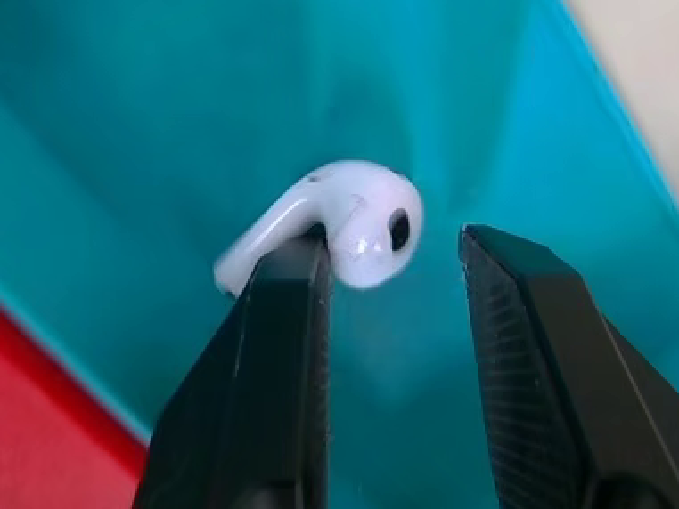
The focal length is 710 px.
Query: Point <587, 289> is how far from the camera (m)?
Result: 0.074 m.
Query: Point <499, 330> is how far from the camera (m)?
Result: 0.081 m.
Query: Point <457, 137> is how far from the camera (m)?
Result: 0.112 m.
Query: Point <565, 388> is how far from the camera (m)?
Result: 0.064 m.
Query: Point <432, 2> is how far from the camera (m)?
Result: 0.103 m.
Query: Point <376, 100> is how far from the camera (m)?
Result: 0.107 m.
